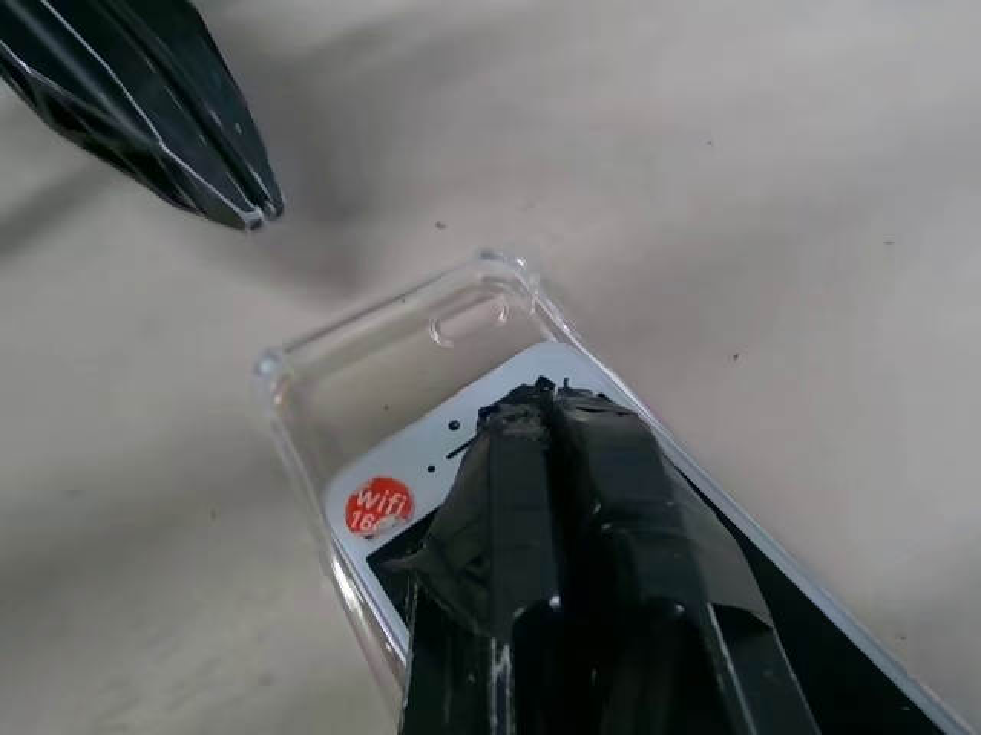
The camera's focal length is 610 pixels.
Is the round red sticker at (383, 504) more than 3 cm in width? No.
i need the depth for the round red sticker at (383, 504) 10.2 cm.
